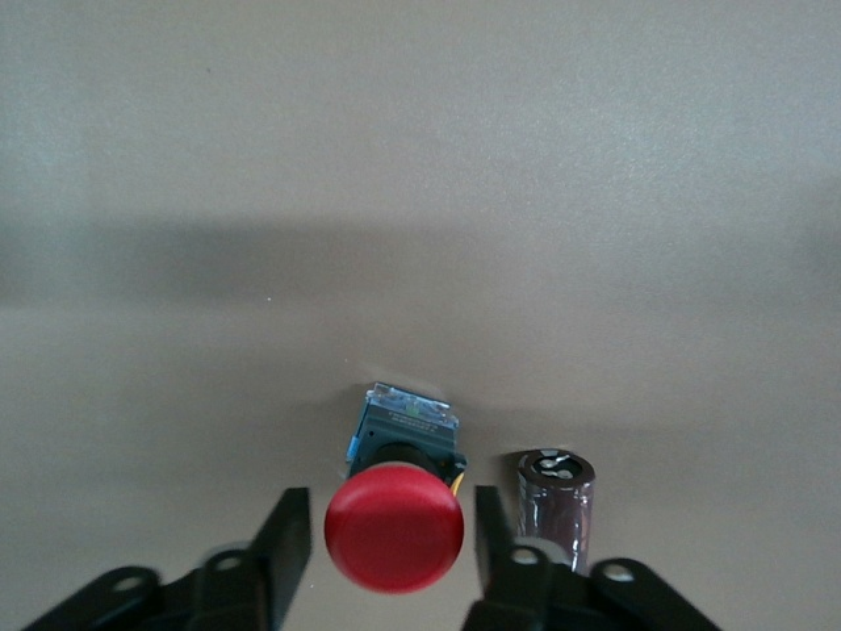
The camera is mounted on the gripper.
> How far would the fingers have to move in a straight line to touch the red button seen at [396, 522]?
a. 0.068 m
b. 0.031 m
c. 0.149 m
b
